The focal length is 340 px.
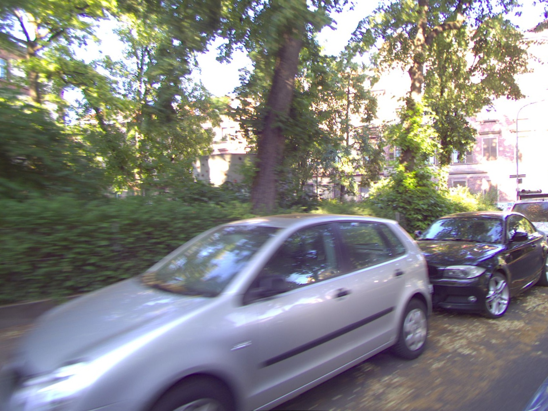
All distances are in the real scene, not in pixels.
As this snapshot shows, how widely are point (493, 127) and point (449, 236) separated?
33373 mm

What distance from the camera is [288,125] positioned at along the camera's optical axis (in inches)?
276

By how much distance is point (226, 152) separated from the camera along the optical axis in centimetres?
1365

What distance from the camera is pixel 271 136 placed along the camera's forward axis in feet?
23.9

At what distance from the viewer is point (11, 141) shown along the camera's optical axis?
5.66 meters

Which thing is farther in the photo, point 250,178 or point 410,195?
point 410,195

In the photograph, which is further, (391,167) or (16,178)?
(391,167)

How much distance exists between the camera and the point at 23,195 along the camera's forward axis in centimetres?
562

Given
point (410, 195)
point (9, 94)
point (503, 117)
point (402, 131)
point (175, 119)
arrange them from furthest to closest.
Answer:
point (503, 117)
point (402, 131)
point (410, 195)
point (175, 119)
point (9, 94)

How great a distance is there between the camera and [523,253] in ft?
16.8

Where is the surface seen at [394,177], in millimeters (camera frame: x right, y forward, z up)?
(3909, 10824, 854)

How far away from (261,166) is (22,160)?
14.2ft

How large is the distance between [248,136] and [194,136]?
17219mm

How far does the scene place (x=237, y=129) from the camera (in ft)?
26.9

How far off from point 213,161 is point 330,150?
27.3ft

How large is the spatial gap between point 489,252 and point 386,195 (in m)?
5.94

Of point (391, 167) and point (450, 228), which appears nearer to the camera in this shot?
point (450, 228)

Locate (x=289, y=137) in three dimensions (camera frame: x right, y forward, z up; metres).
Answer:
(0.37, 7.91, 1.53)

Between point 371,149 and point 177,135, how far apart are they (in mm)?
13204

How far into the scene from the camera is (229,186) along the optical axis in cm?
889

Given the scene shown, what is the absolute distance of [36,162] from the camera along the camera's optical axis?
19.1 feet

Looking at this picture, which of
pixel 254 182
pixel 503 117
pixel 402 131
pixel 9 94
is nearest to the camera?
pixel 9 94

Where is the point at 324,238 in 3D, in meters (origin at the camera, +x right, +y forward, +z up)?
(0.68, 4.52, -0.42)
